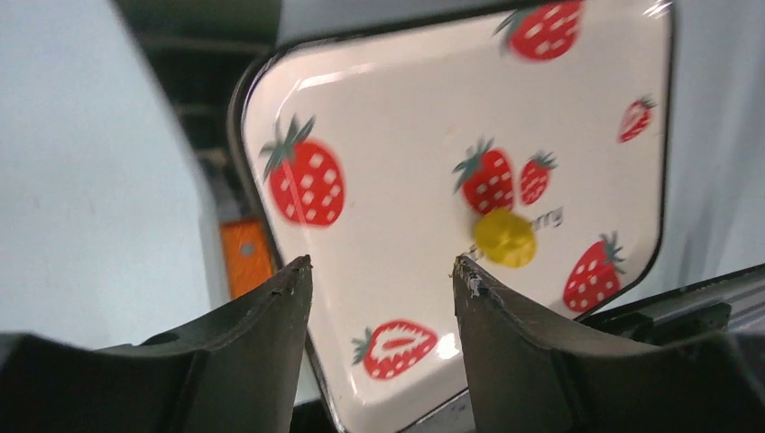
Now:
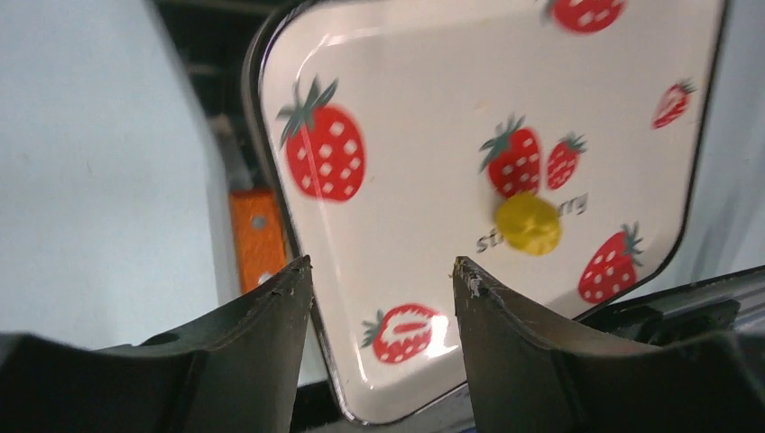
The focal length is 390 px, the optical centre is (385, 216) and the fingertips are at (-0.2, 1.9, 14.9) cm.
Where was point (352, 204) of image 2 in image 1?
[334, 229]
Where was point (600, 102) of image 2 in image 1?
[565, 121]
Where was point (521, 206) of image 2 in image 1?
[496, 221]
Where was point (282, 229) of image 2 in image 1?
[270, 255]
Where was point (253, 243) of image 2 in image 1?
[242, 269]
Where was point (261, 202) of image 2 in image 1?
[248, 230]
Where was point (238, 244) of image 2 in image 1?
[229, 270]
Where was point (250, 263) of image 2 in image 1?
[241, 288]
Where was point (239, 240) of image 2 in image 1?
[230, 267]
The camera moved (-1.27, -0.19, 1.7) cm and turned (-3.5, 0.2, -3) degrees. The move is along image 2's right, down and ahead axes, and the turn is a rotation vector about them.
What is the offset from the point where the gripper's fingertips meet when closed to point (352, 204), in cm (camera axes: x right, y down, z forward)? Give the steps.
Match in image 1: (334, 229)
Lens distortion: small
With the camera's turn undone = (334, 229) rotated by (3.5, -0.2, 3) degrees = (333, 202)
Parallax in x = 333 - 352 = -19 px
Pixels from centre = 333 - 385 = -52 px
Depth = (focal length × move right - pixels from centre × move ahead) / parallax = (390 × (-1.27) - (-52) × 1.7) / (-19) = (-495.3 - (-88.4)) / (-19) = -406.9 / (-19) = 21.4 cm
Right of the camera = (x - centre x) × depth / focal length = (352 - 385) × 21.4 / 390 = -1.8 cm
Down from the camera = (y - centre y) × depth / focal length = (204 - 216) × 21.4 / 390 = -0.7 cm
From the fingertips = (right, down, depth) - fingertips = (-1.8, -0.7, 21.4) - (-0.2, 1.9, 14.9) = (-1.6, -2.6, 6.5) cm
Between the fingers? no
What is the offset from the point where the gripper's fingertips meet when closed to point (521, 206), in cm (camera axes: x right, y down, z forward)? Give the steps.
Match in image 1: (496, 221)
Lens distortion: small
With the camera's turn undone = (496, 221) rotated by (3.5, -0.2, 3) degrees = (495, 203)
Parallax in x = 495 - 521 = -26 px
Pixels from centre = 495 - 385 = 110 px
Depth = (focal length × move right - pixels from centre × move ahead) / parallax = (390 × (-1.27) - 110 × 1.7) / (-26) = (-495.3 - 187) / (-26) = -682.3 / (-26) = 26.2 cm
Right of the camera = (x - centre x) × depth / focal length = (521 - 385) × 26.2 / 390 = 9.1 cm
Down from the camera = (y - centre y) × depth / focal length = (206 - 216) × 26.2 / 390 = -0.7 cm
From the fingertips = (right, down, depth) - fingertips = (9.1, -0.7, 26.2) - (-0.2, 1.9, 14.9) = (9.3, -2.6, 11.3) cm
Between the fingers? no
